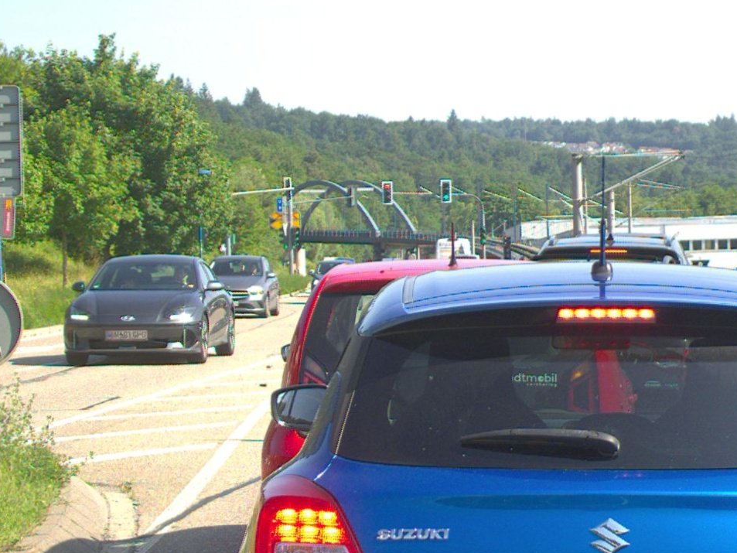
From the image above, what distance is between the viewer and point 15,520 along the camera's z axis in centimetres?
1289

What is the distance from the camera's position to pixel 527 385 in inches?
237

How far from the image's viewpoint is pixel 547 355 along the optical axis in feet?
18.4

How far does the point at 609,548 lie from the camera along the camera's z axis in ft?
17.0

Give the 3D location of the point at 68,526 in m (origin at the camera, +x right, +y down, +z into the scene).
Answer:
(-1.50, 1.24, 13.36)

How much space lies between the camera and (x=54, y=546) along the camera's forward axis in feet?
40.8

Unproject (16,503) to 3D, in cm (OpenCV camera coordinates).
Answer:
(-179, 115, 1361)

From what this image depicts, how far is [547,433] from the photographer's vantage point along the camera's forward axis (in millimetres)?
5609

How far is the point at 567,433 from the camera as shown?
5610mm

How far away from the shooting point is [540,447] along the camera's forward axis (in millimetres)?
6763

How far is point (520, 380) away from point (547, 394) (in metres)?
1.15

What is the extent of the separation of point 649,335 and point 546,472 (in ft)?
1.44

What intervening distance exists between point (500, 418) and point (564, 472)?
1336mm

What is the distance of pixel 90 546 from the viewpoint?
1293 cm

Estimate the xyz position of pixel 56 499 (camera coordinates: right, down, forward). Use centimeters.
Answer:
(-161, 115, 1381)
